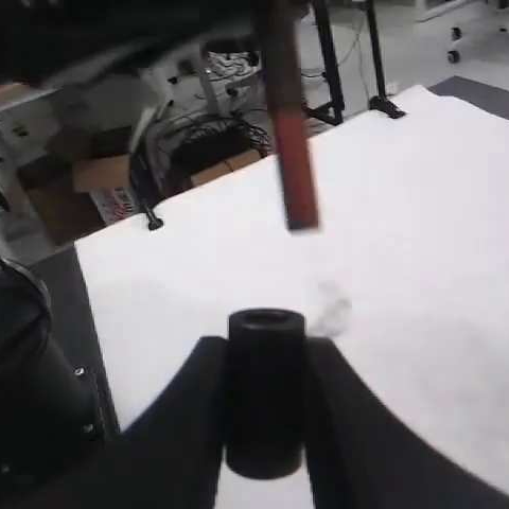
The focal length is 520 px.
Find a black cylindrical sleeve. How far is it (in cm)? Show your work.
Pixel: (264, 403)
Edges: (266, 309), (266, 479)
Span in pixels = 479 - 309 = 170 px
Physical span ≈ 3.6 cm
Depth = focal length × physical span / span in pixels = 520 × 3.6 / 170 = 11.0 cm
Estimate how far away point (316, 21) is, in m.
2.221
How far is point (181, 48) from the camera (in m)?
0.136
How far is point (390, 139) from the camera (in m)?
0.766
